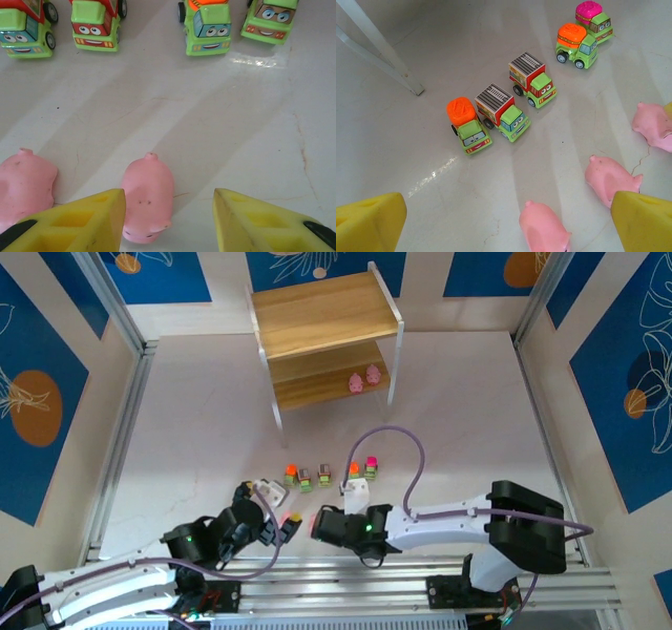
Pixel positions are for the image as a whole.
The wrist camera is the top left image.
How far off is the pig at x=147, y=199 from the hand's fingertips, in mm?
16 millimetres
